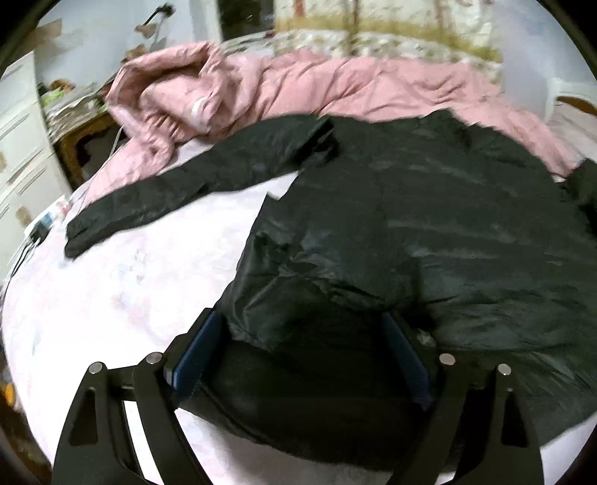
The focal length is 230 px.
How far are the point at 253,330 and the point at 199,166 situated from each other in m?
0.293

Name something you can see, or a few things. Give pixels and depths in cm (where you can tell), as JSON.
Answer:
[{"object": "pink duvet", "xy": [373, 85], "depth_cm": 43.2}, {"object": "bed", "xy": [112, 291], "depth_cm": 16.8}, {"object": "power strip", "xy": [41, 228]}, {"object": "patterned curtain", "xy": [391, 34]}]

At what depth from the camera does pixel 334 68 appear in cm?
45.3

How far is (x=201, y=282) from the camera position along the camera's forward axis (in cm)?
17.2

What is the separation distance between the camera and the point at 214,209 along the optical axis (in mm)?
246

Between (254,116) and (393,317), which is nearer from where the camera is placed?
(393,317)

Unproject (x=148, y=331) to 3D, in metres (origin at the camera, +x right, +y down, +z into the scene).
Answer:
(-0.113, 0.063, 0.139)

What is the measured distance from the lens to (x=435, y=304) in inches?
4.86

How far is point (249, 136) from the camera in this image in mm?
332

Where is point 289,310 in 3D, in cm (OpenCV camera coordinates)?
(-0.4, 3.4, 12.2)

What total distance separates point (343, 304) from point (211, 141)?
472 millimetres

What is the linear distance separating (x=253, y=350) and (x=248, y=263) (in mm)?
56

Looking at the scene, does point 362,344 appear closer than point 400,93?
Yes

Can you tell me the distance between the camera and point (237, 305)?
0.126 m

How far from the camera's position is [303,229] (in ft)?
0.554

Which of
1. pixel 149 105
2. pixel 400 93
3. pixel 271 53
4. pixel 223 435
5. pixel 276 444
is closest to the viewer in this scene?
pixel 276 444

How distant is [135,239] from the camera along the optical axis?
22.4 cm

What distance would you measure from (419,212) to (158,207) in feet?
0.971
